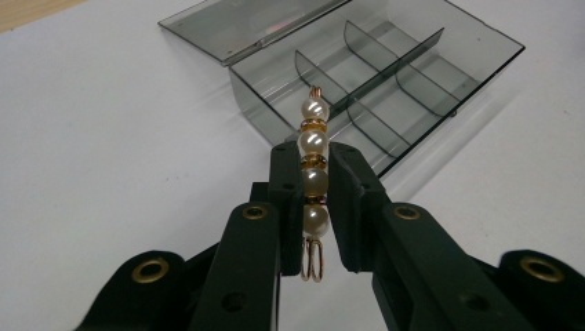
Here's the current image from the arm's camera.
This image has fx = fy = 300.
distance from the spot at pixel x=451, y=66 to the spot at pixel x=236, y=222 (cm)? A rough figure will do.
~27 cm
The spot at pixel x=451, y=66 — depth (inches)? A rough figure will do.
~10 in
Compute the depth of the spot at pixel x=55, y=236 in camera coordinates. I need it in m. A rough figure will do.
~0.19 m
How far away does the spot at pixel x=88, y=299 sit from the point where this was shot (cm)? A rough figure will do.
~17 cm
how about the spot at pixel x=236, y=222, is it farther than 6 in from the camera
no
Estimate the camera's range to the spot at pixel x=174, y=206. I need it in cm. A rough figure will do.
~20 cm
